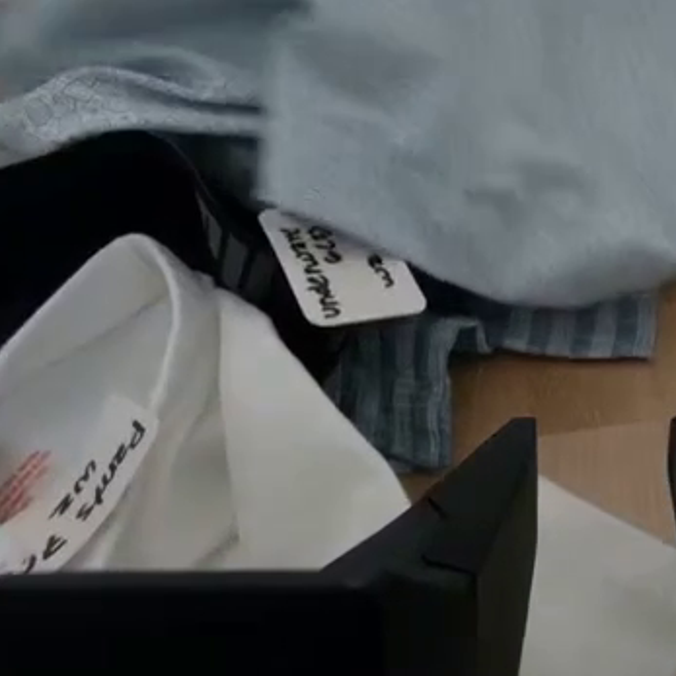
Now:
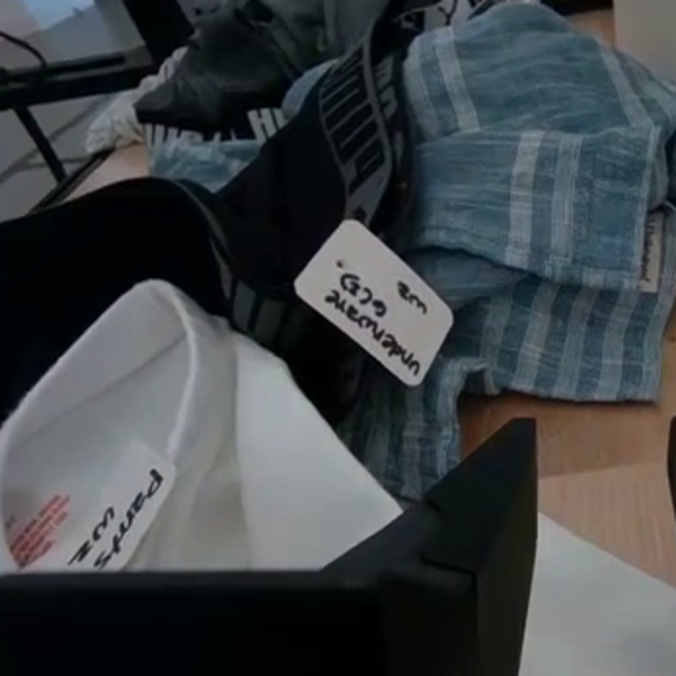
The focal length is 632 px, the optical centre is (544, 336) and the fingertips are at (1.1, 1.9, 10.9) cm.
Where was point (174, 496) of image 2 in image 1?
[158, 447]
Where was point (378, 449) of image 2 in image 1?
[369, 407]
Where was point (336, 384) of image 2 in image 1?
[324, 341]
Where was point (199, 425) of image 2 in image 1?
[183, 380]
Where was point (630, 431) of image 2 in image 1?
[625, 387]
